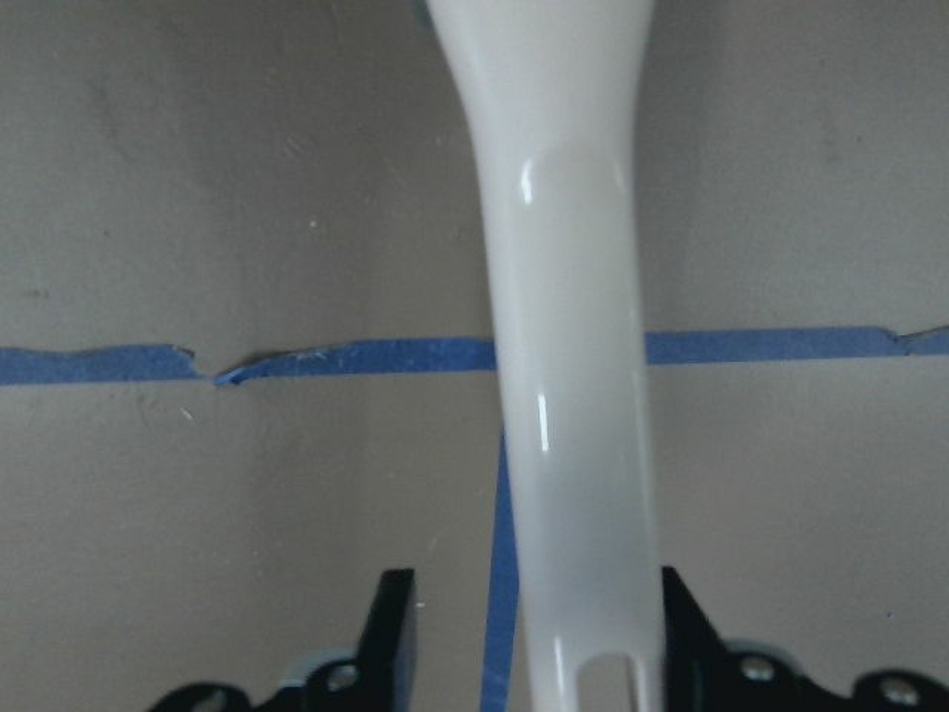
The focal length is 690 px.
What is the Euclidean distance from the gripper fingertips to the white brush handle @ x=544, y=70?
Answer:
Close to 12 cm.
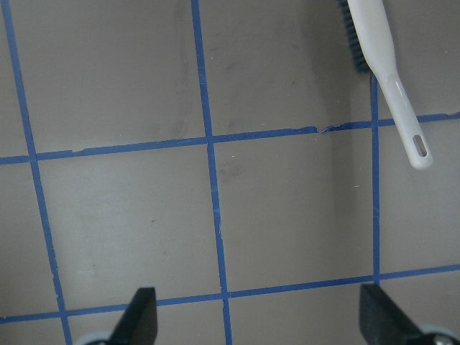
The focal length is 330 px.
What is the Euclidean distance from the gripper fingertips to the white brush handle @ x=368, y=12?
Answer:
Close to 38 cm.
